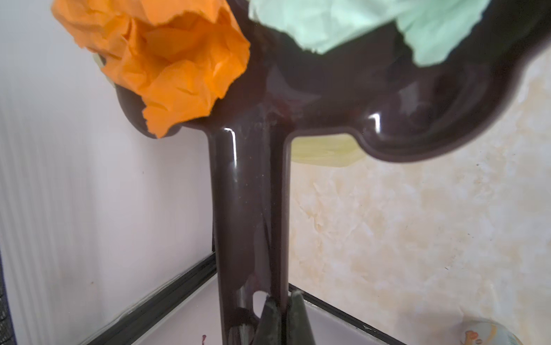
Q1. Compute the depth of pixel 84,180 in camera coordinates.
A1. Roughly 31.2 centimeters.

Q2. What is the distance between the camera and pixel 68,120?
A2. It's roughly 28.6 centimeters from the lens.

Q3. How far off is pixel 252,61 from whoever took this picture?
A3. 7.9 centimeters, roughly.

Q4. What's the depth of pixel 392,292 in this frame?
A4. The depth is 35.5 centimeters.

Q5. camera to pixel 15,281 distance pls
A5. Roughly 27.4 centimeters from the viewpoint.

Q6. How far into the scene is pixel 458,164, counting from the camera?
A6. Pixel 458,164 sits about 28.5 centimeters away.

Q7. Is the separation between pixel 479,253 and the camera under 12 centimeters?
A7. No.

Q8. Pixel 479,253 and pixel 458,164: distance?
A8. They're about 11.1 centimeters apart.

